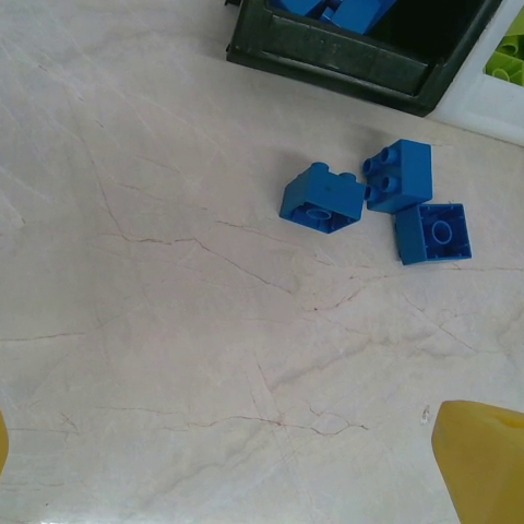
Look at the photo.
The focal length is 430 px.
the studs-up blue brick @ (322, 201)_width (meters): 0.04
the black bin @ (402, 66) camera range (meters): 0.22
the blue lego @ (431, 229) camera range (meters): 0.23
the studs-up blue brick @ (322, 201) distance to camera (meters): 0.21
